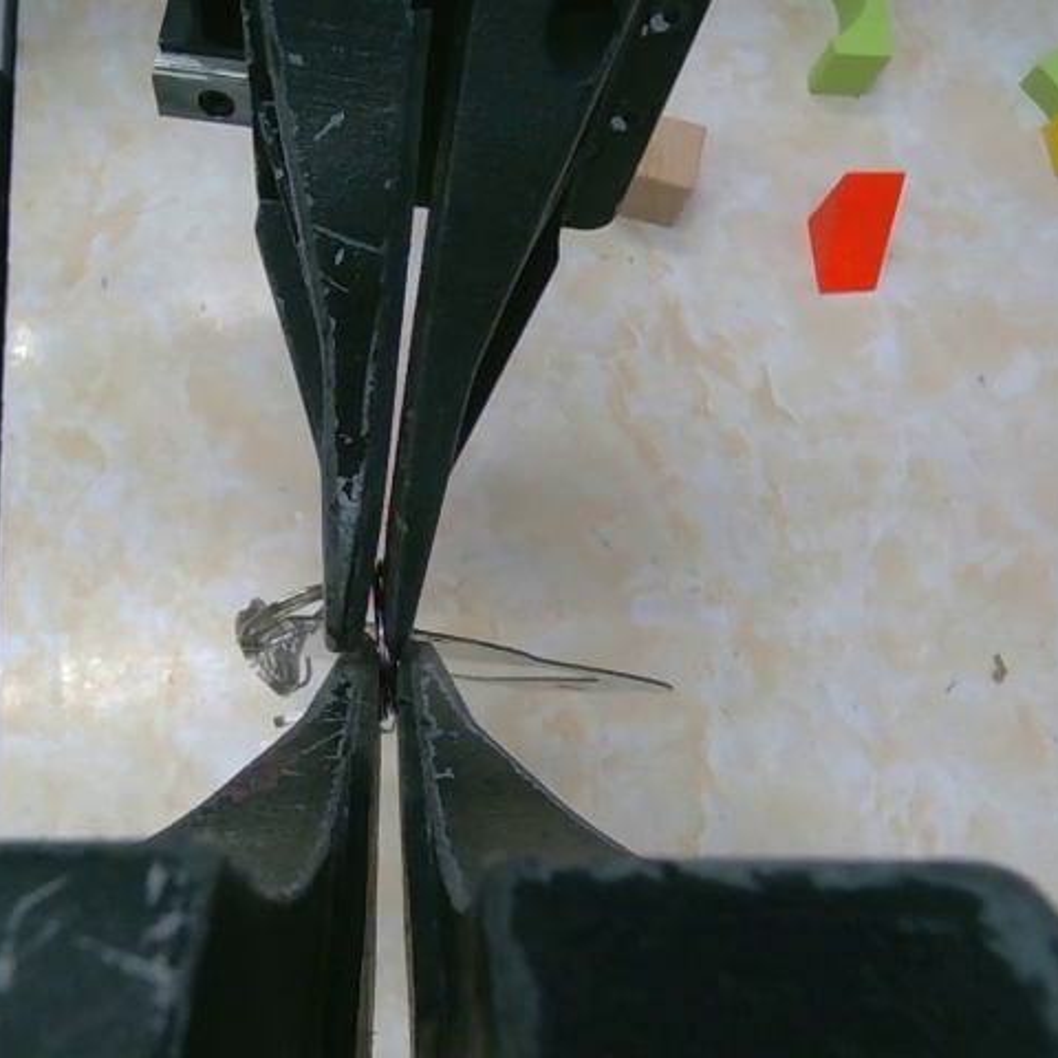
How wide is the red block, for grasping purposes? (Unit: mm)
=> 32 millimeters
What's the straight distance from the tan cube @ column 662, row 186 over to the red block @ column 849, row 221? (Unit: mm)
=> 79 millimeters
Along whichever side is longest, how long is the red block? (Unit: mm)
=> 48 millimeters
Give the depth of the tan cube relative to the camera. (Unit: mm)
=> 377 millimeters
